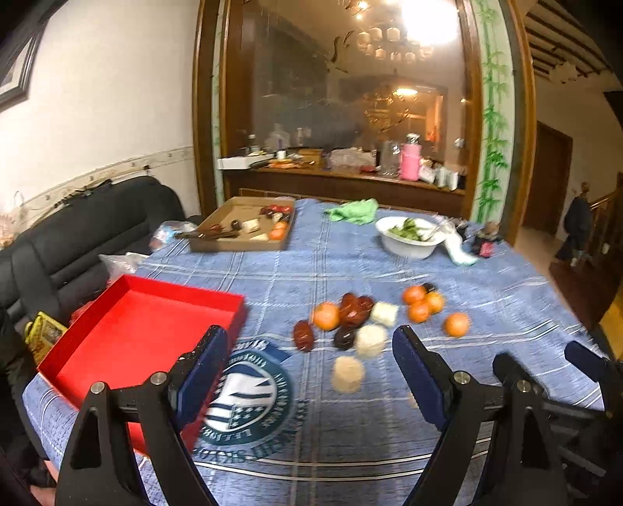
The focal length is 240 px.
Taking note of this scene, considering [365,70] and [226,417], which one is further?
[365,70]

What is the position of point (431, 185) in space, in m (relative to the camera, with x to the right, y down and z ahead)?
(0.467, -0.296, 0.811)

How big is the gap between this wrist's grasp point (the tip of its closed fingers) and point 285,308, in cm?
20.7

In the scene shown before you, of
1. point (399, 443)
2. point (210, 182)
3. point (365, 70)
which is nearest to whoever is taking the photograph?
point (399, 443)

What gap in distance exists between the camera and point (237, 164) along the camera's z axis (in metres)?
1.079

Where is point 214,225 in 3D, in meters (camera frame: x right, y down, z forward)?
(-0.244, -0.093, 0.568)

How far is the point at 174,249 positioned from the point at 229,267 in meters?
0.156

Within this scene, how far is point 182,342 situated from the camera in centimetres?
26.1

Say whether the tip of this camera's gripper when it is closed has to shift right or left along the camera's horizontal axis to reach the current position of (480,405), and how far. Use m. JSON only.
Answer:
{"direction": "right", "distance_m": 0.053}

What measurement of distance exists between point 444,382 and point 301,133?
1.276 m

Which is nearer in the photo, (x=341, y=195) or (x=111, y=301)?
(x=111, y=301)

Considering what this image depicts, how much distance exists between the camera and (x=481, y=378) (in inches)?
8.17

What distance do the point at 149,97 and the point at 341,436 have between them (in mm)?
1797

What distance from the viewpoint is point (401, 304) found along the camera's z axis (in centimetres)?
34.2

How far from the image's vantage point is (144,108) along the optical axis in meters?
0.990

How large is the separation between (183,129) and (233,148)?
1.879ft

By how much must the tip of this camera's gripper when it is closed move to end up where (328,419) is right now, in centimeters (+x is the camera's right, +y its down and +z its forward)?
(1.6, 11.2, 5.9)

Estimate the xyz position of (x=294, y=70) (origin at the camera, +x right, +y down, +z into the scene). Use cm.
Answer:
(-8.5, -98.4, 93.4)

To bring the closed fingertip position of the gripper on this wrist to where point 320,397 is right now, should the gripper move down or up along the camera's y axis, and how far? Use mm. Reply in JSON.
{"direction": "down", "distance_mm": 99}

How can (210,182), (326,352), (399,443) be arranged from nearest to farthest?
1. (399,443)
2. (326,352)
3. (210,182)

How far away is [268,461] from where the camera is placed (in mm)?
149

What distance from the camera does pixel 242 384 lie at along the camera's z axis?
8.60 inches

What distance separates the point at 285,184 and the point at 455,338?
0.945m

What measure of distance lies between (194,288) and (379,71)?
114.0cm

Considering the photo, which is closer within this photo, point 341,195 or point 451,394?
point 451,394

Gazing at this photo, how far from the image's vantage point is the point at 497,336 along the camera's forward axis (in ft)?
0.859

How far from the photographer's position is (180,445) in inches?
1.76
